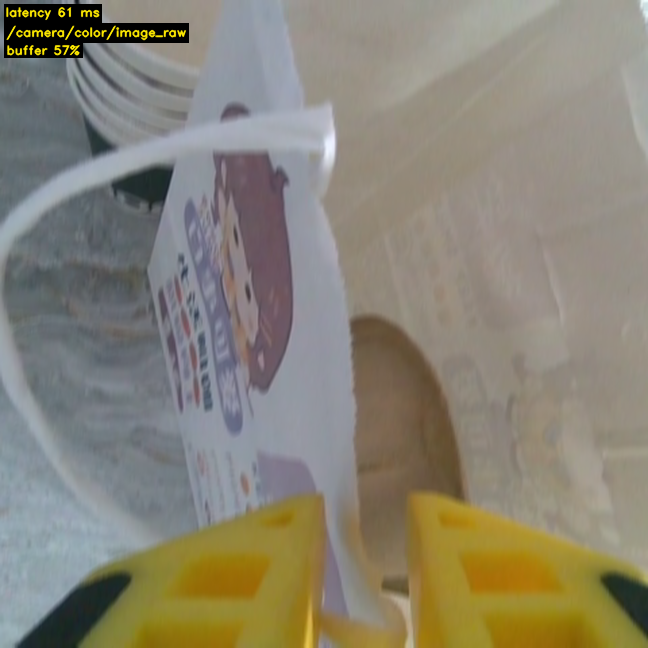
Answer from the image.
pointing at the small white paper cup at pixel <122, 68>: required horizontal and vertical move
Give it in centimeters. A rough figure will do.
9 centimeters left, 7 centimeters up
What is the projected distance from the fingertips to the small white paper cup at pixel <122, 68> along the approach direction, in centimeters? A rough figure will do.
15 centimeters
